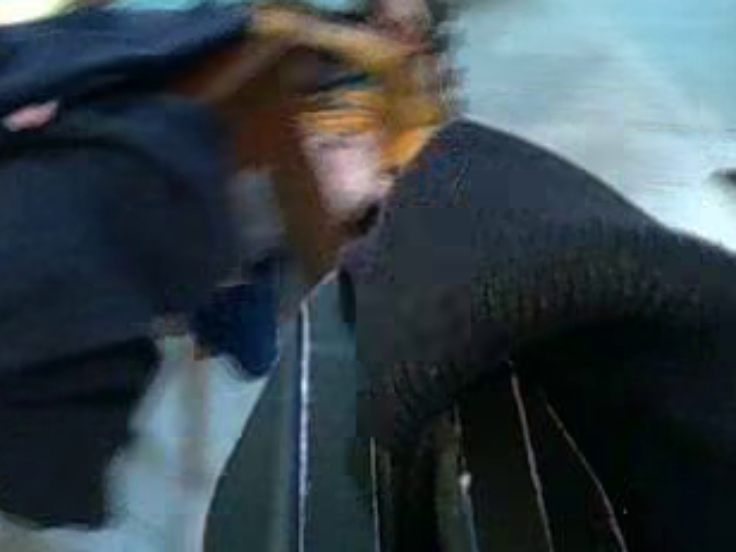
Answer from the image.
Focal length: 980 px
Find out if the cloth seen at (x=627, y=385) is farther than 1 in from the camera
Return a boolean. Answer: True
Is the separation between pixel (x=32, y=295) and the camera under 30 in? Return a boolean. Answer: True
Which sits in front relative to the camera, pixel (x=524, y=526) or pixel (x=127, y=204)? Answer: pixel (x=524, y=526)
